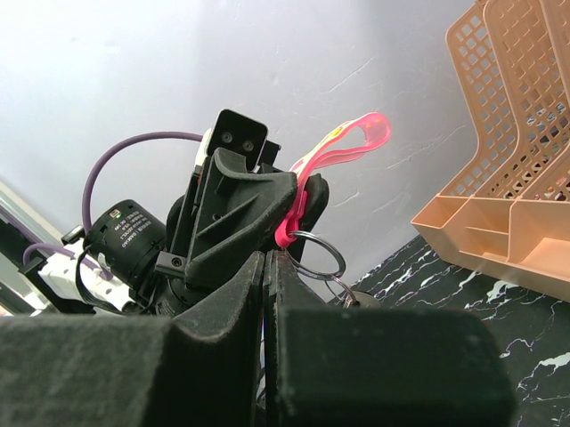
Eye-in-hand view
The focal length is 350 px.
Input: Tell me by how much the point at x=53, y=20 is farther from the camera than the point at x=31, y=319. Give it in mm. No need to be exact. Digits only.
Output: 607
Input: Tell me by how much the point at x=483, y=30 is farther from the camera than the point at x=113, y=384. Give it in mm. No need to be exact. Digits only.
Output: 522
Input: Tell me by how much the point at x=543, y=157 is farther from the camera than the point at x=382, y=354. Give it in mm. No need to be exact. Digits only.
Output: 475
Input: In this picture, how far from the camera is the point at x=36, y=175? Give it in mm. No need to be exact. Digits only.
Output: 743
